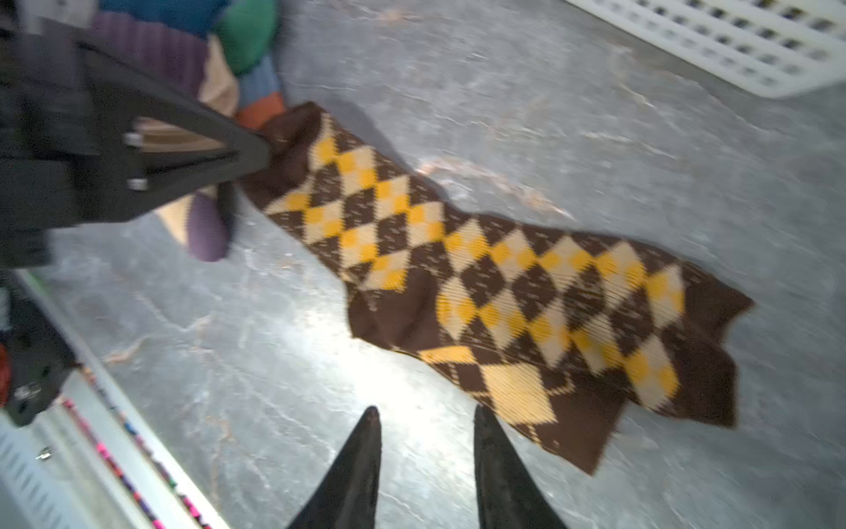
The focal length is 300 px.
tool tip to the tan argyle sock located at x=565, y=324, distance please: Around 0.107 m, I'd say.
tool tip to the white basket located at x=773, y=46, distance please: Around 0.213 m, I'd say.
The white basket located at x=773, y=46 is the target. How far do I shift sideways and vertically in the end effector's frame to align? Shift 0.156 m right and 0.107 m up.
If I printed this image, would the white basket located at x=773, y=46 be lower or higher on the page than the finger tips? In the image, the white basket located at x=773, y=46 appears higher than the finger tips.
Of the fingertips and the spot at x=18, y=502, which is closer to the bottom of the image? The spot at x=18, y=502 is nearer the bottom of the image than the fingertips.
